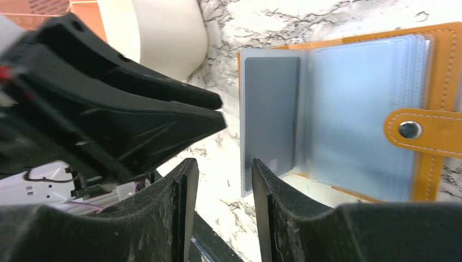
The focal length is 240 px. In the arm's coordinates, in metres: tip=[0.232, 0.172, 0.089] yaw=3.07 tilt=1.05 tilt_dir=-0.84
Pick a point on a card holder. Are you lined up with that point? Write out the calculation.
Card holder: at (440, 35)
Spot straight below the gripper: (286, 145)
Offset right in the image ≈ 0.082 m
Offset up in the image ≈ 0.071 m
Image right, in the arm's axes = (cos(yaw), sin(yaw)) = (cos(3.07), sin(3.07)) = (-0.997, 0.072)
Image up, in the arm's axes = (-sin(yaw), cos(yaw)) = (-0.072, -0.997)
Move = offset right · image right + offset up · image up = 0.082 · (-0.997, 0.072) + 0.071 · (-0.072, -0.997) = (-0.087, -0.065) m
New position = tip + move = (0.232, 0.172) + (-0.087, -0.065) = (0.145, 0.107) m
Length of the move = √((-0.087)² + (-0.065)²) = 0.109 m
Lined up (within 0.02 m)? 0.109 ≥ 0.02, so no
